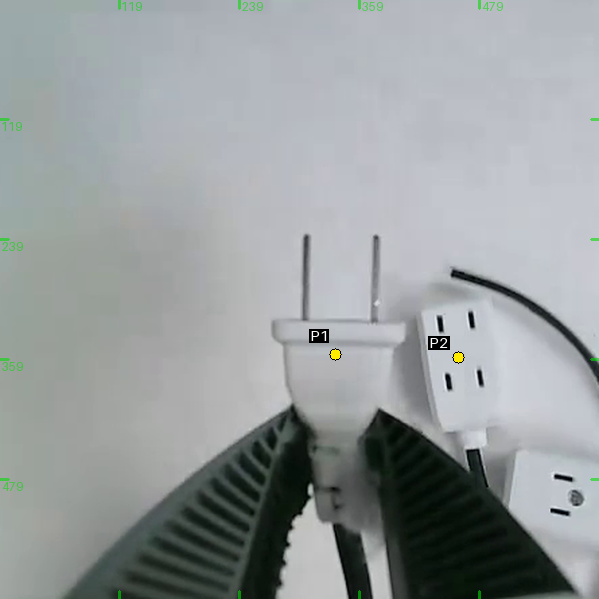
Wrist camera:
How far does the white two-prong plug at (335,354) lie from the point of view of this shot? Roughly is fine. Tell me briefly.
0.12m or so.
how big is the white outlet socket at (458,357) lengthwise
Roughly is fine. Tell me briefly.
0.05m or so.
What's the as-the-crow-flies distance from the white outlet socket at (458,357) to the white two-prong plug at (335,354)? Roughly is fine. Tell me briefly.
~0.14m
